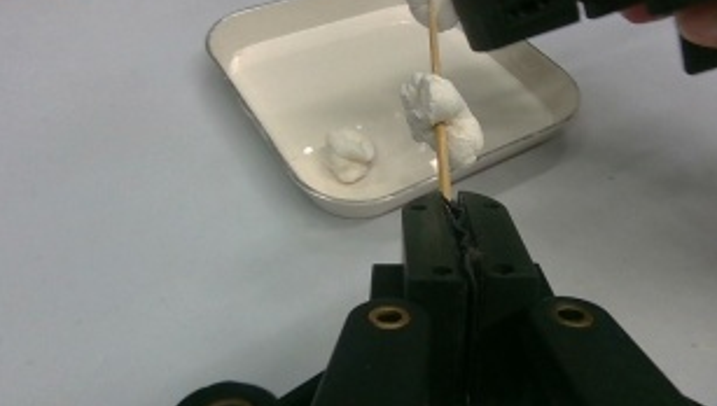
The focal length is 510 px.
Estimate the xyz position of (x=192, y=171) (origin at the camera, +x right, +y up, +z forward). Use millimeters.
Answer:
(-73, 14, 232)

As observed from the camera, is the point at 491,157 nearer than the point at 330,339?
No

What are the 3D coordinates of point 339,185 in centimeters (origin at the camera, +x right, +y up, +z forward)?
(-0.8, 0.8, 22.4)

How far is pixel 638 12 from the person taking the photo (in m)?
0.145

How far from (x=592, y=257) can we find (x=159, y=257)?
0.174 meters

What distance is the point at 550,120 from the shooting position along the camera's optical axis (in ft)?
0.829

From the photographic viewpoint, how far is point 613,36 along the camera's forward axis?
30.9 centimetres

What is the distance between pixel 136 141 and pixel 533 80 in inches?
7.85

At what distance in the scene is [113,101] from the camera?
0.859ft

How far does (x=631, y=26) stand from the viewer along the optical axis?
0.316m

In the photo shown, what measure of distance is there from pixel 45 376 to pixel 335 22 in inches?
8.98

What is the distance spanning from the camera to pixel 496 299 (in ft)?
0.241

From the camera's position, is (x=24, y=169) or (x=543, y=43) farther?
(x=543, y=43)

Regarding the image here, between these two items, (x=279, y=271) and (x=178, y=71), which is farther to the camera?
(x=178, y=71)

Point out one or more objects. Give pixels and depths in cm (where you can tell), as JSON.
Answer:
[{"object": "thin wooden skewer", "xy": [435, 50]}, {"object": "white square tray", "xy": [304, 68], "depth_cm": 27.7}]

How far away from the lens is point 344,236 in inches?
8.24

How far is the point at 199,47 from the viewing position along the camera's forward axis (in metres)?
0.291

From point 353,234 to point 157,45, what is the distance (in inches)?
6.62
